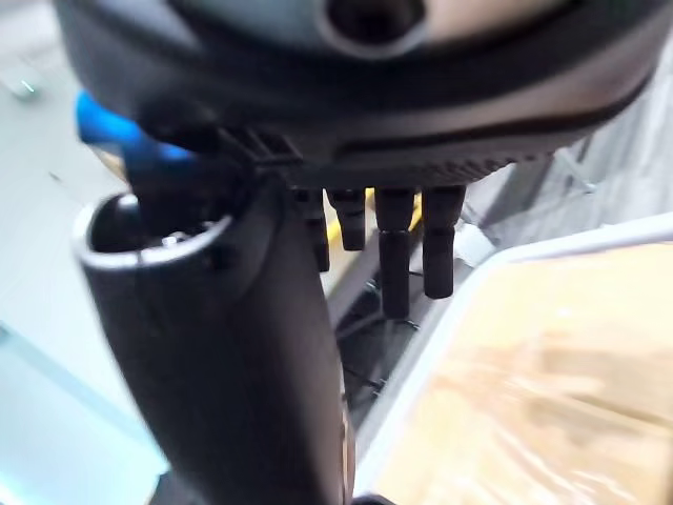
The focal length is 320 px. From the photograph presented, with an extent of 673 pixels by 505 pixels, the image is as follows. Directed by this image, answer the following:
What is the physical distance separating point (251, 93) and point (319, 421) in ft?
0.189

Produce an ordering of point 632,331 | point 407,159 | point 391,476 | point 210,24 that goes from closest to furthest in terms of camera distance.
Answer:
1. point 210,24
2. point 407,159
3. point 632,331
4. point 391,476

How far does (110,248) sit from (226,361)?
24 millimetres

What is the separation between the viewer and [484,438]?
174 mm

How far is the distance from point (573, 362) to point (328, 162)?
17.6 cm

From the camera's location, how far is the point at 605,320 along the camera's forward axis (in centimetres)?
16.7

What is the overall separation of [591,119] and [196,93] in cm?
6.3

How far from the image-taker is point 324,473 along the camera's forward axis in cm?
6.5

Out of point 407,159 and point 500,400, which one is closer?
point 407,159

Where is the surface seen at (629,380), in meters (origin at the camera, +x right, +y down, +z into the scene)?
(0.128, 0.054, 0.140)

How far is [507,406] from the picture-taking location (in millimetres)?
174

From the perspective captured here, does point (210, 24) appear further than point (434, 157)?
No

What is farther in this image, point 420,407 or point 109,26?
point 420,407

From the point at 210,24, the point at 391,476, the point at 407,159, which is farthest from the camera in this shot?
the point at 391,476

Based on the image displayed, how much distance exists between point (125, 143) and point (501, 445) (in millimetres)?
200

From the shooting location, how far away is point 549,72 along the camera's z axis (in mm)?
45

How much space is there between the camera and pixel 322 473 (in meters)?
0.065

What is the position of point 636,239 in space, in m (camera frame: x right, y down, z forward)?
(0.175, -0.012, 0.187)

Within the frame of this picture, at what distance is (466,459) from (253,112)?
201mm

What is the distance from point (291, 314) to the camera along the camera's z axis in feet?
0.171

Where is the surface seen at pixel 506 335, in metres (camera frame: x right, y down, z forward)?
(0.107, 0.050, 0.208)

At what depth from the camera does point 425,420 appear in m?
0.216

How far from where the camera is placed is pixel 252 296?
0.045 meters
